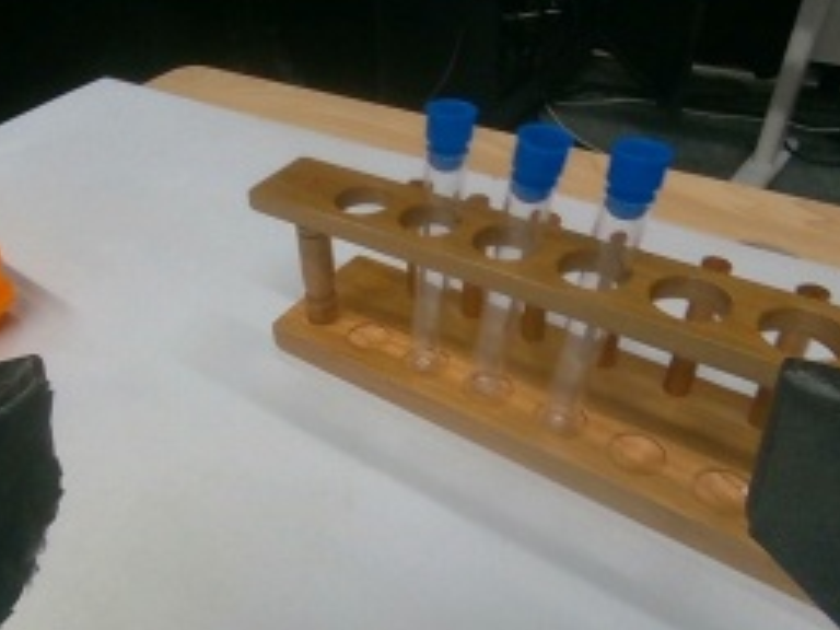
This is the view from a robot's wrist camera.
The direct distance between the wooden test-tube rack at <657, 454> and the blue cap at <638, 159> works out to 11.3 cm.
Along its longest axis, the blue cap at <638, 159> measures 2.1 cm.
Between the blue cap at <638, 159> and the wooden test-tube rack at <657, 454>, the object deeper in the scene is the wooden test-tube rack.
